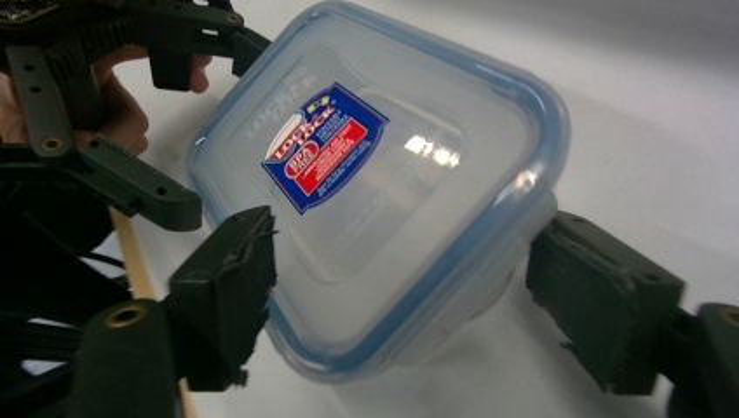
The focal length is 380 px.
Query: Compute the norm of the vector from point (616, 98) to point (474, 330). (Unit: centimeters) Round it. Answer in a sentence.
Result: Measured in 3D, the distance from point (616, 98) to point (474, 330) is 10 cm.
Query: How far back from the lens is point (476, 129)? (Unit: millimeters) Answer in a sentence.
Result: In this image, the depth of point (476, 129) is roughly 79 mm.
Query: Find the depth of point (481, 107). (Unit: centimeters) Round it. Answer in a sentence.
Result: From where the picture was taken, point (481, 107) is about 8 cm away.
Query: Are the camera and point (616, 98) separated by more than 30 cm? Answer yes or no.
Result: No
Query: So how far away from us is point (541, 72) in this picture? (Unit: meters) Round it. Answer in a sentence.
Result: The estimated depth of point (541, 72) from the camera is 0.15 m.
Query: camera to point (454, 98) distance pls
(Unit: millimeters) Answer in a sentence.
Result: The distance from the camera to point (454, 98) is 85 mm.
